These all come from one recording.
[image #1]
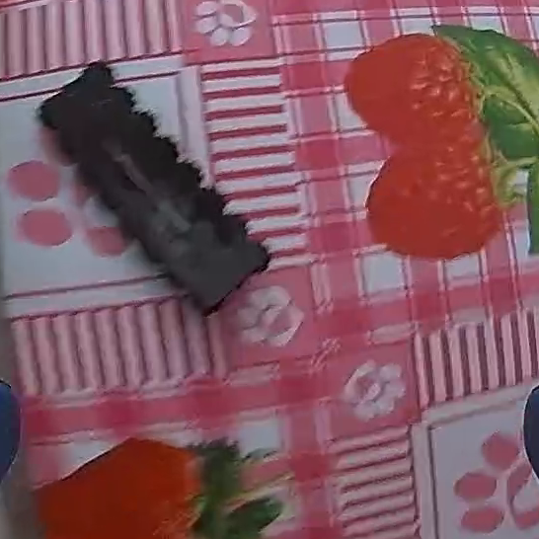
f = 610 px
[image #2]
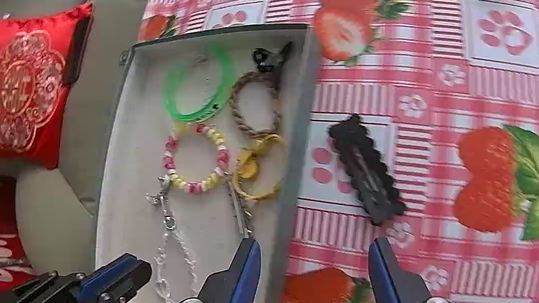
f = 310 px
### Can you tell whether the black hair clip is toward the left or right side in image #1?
left

